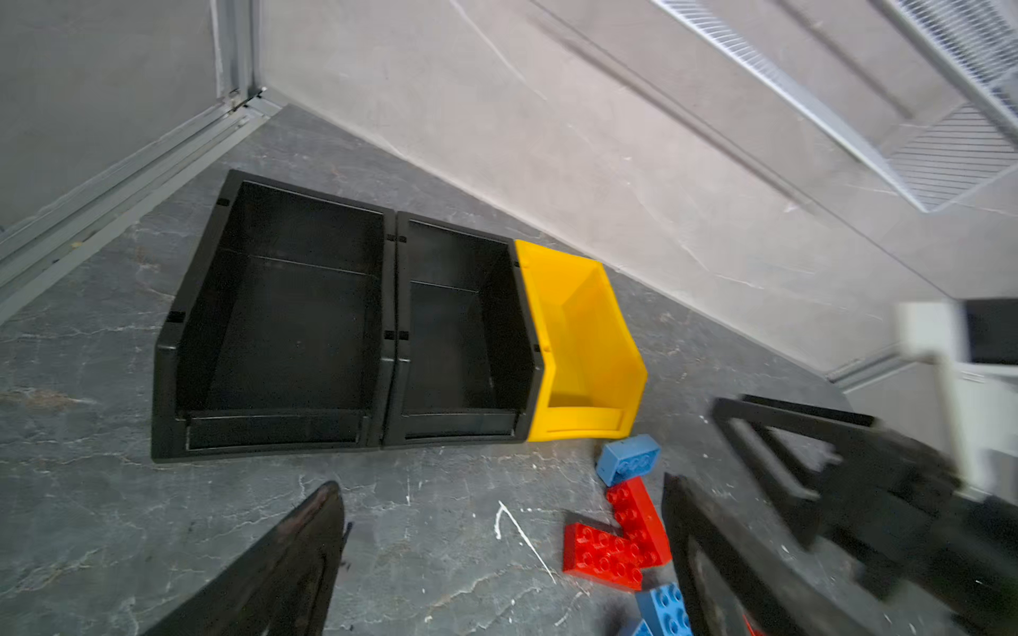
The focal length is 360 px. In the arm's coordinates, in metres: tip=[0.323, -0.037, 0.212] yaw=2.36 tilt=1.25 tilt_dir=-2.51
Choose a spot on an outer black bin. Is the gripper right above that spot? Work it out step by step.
Outer black bin: pixel (165, 353)
Where the gripper would land: (369, 597)
Offset right in the image ~ -0.139 m
Offset up in the image ~ 0.085 m
Image right, in the arm's axes = (cos(yaw), sin(yaw)) = (cos(2.36), sin(2.36)) = (-0.710, 0.704)
Image up, in the arm's axes = (-sin(yaw), cos(yaw)) = (-0.704, -0.710)
Move = offset right * image right + offset up * image up = -0.139 * (-0.710, 0.704) + 0.085 * (-0.704, -0.710) = (0.039, -0.158) m
Goal = tip + move = (0.323, -0.037) + (0.039, -0.158) = (0.362, -0.195) m
Distance to move = sqrt(0.039**2 + (-0.158)**2) = 0.163 m
Lined up (within 0.02 m)? 0.163 >= 0.02, so no
